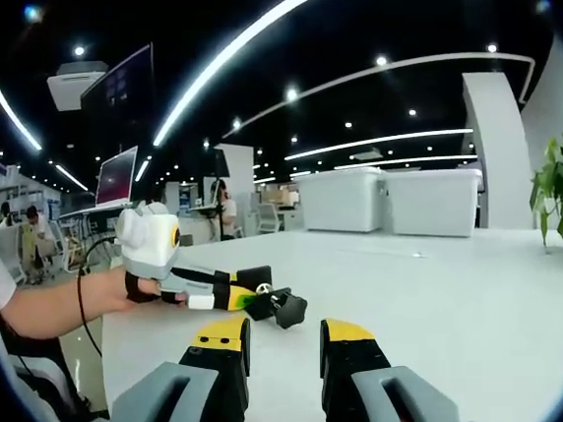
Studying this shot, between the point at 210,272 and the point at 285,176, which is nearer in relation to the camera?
the point at 210,272

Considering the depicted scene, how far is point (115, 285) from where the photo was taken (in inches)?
7.39

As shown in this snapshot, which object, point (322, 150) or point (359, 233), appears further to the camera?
point (322, 150)

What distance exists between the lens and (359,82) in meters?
2.910

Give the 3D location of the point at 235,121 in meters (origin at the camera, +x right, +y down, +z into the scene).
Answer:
(-0.983, -1.926, 4.100)

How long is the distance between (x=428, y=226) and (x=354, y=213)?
0.324m

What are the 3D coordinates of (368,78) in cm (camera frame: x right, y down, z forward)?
(144.4, -226.6, 276.3)

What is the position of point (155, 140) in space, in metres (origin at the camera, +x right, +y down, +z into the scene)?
(-2.703, -1.542, 3.672)

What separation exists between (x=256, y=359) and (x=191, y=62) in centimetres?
311.7

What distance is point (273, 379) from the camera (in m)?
0.122

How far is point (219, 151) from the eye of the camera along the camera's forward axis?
7.169 ft

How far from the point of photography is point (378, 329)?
0.580 feet

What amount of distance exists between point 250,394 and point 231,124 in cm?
469.0

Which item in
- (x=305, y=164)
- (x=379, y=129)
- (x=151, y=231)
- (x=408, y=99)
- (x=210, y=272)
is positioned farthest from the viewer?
(x=305, y=164)

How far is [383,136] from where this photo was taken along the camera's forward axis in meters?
4.494

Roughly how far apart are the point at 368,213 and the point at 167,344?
32.84 inches

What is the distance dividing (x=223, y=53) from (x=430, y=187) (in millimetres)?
2364

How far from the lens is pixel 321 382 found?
0.115 m

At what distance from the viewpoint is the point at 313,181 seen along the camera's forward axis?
98.0cm

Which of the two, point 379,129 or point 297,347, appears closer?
point 297,347

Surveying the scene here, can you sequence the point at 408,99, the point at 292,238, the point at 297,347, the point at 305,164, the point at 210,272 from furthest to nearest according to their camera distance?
1. the point at 305,164
2. the point at 408,99
3. the point at 292,238
4. the point at 210,272
5. the point at 297,347

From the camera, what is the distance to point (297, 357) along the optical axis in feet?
0.492

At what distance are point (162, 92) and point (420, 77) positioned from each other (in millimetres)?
4219
